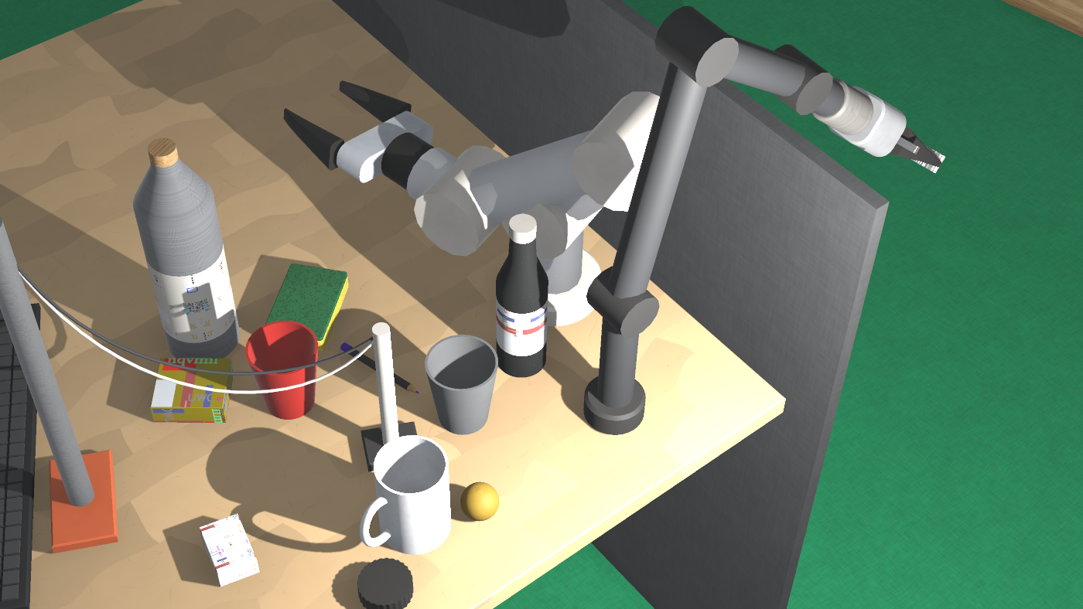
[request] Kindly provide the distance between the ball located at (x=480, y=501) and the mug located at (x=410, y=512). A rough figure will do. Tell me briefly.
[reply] Around 0.1 m, point to point.
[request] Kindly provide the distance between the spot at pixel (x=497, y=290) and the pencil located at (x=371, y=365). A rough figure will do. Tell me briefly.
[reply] Around 0.2 m, point to point.
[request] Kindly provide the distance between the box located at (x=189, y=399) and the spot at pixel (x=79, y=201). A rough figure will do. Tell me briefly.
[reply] Around 0.4 m, point to point.
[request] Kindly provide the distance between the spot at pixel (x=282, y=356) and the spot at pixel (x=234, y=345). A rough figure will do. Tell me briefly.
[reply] Around 0.1 m, point to point.
